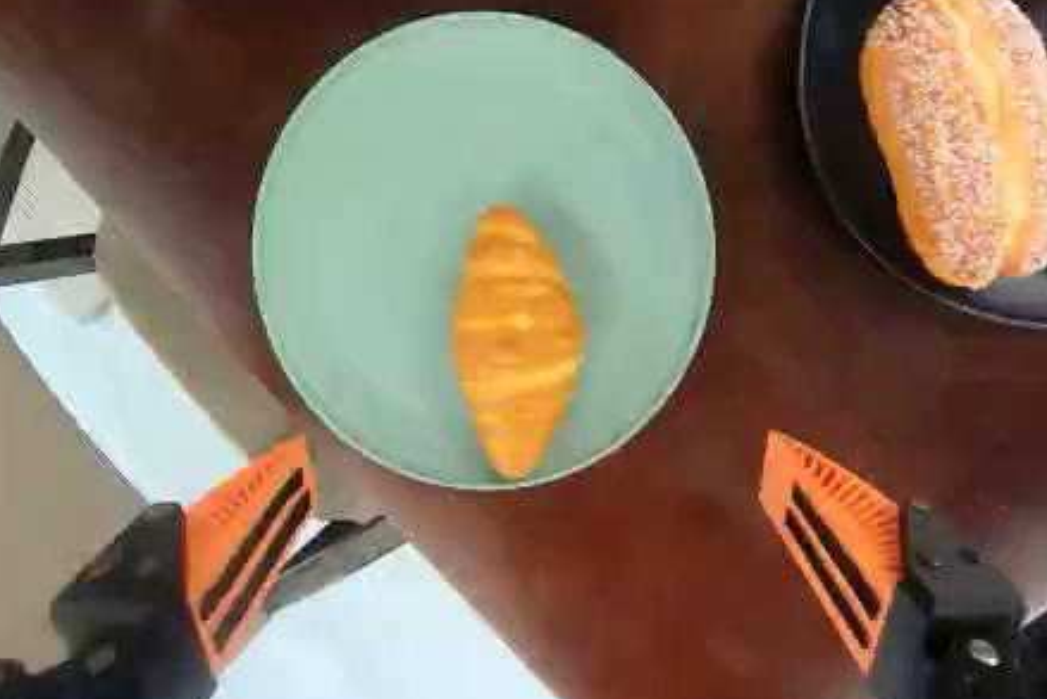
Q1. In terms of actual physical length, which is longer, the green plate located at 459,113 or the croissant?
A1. the green plate

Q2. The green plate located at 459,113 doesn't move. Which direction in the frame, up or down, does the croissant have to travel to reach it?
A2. up

